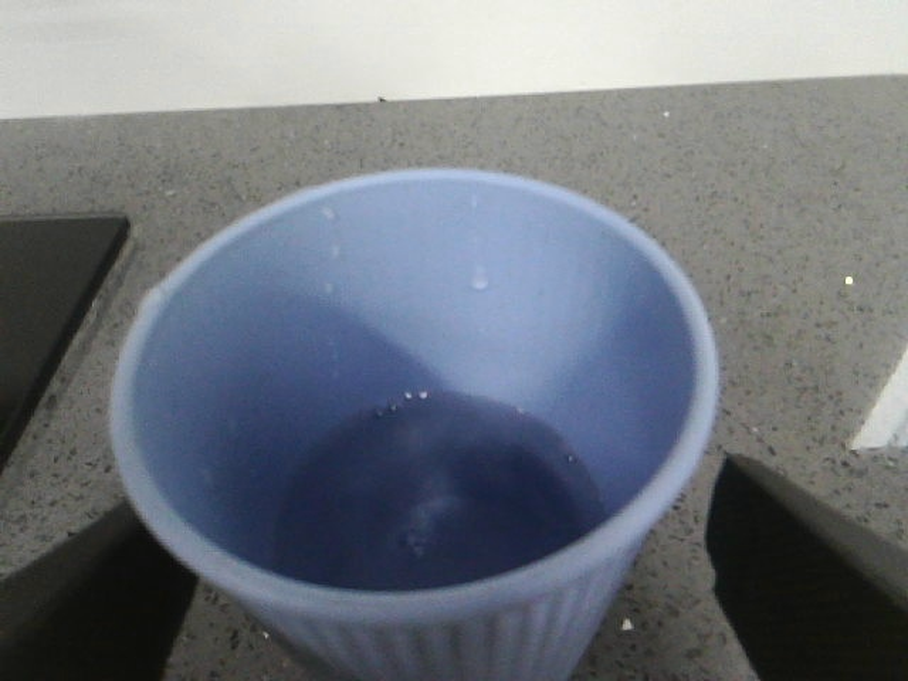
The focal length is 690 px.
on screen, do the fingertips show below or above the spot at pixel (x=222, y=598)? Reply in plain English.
In the shot, the fingertips are above the spot at pixel (x=222, y=598).
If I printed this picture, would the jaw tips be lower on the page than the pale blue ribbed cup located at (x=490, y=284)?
Yes.
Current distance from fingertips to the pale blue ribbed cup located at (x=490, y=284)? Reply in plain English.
Straight-line range from the fingertips to the pale blue ribbed cup located at (x=490, y=284): 1.7in.
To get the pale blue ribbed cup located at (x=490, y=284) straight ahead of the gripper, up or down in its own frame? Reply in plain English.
In gripper coordinates, the vertical direction toward the pale blue ribbed cup located at (x=490, y=284) is up.
